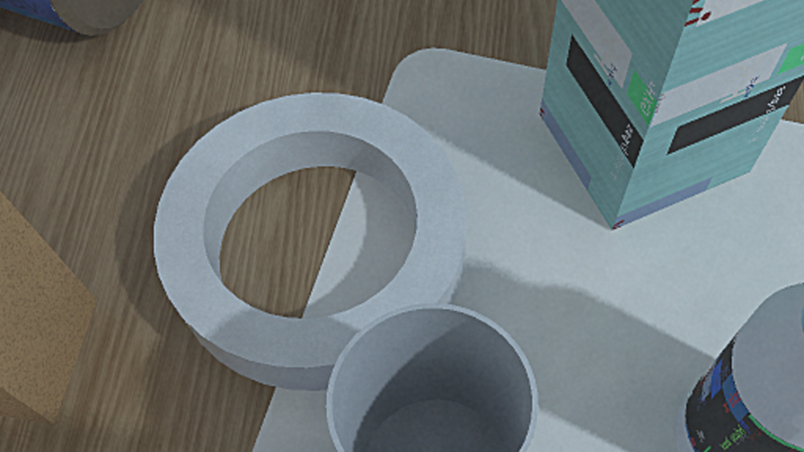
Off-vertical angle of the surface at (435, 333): 1°
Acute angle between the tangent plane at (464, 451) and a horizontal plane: 0°
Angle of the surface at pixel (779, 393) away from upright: 22°
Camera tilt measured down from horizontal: 61°
